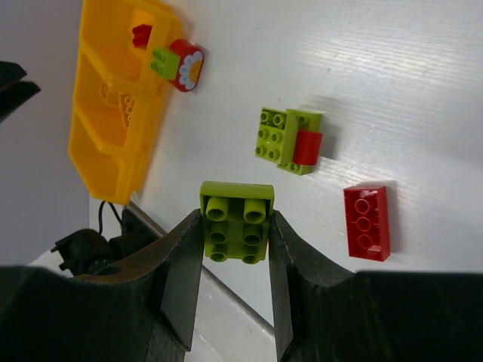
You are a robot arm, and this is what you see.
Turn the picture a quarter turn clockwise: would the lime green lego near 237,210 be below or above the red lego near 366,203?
above
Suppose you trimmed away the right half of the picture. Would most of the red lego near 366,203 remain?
no
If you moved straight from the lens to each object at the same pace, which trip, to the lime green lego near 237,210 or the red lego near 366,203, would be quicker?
the lime green lego
